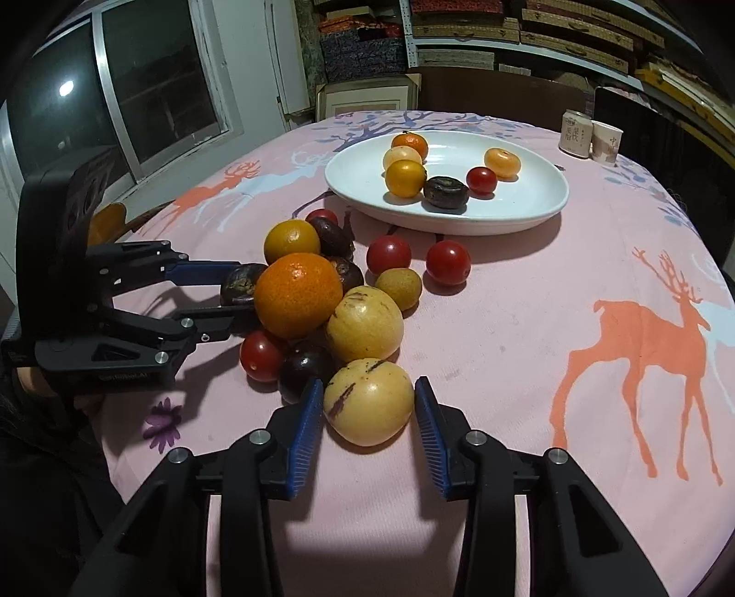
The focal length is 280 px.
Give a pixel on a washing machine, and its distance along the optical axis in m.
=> I don't see a washing machine.
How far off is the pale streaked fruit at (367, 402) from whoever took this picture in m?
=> I'd say 0.108 meters.
